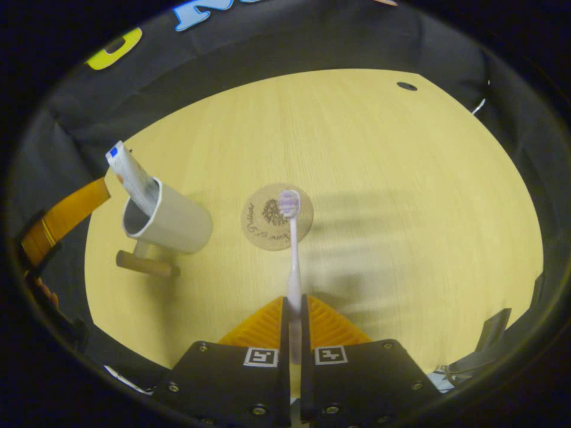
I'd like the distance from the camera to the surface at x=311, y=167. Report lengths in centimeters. 26.8 centimeters
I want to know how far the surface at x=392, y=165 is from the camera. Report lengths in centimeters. 23.5 centimeters
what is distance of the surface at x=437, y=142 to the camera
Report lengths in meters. 0.232 meters
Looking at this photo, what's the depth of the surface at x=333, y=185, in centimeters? 24.7 centimeters
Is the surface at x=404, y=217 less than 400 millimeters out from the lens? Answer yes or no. yes
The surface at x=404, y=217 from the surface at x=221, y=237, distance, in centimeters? 23.8 centimeters
